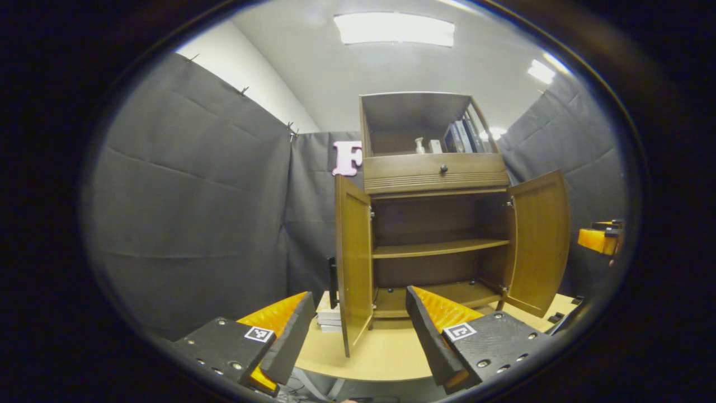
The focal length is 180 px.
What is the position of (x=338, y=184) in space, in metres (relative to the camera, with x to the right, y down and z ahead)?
(-0.040, -0.048, 0.379)

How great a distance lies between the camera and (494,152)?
1.956 ft

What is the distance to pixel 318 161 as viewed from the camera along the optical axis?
54.92 inches

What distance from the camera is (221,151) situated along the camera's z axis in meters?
0.729

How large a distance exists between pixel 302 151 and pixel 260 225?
0.806m

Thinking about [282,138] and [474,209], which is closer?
[474,209]

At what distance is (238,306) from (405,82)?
3084 mm

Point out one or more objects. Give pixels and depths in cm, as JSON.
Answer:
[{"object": "wooden shoe cabinet", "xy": [436, 179], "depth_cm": 61.4}]

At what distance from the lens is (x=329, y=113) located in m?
2.658

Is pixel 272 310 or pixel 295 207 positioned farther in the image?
pixel 295 207

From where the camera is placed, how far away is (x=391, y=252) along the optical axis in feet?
2.130

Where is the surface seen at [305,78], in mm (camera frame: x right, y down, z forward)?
(-718, -1993, 1825)

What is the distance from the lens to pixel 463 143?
0.748 meters

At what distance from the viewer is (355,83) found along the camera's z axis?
1978 mm

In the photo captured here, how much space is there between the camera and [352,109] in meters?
2.545

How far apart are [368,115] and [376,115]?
4.5cm

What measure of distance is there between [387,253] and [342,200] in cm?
35.3

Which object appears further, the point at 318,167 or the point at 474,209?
the point at 318,167
